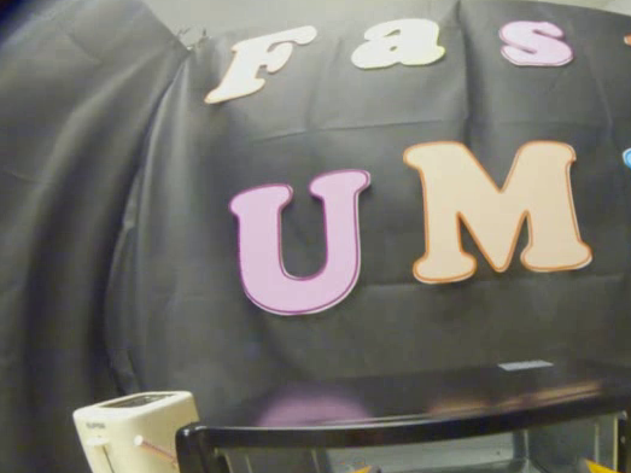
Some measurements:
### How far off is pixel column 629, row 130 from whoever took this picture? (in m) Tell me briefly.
0.690m, roughly.

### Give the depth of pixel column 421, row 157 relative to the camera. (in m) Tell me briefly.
Somewhere near 0.780m.

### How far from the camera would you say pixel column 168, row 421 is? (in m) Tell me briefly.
Pixel column 168, row 421 sits about 0.488m away.

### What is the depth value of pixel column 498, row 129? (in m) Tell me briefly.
I'd estimate 0.761m.

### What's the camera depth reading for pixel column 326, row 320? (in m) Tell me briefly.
Approximately 0.743m.

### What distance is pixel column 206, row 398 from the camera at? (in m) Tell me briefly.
It's about 0.780m away.

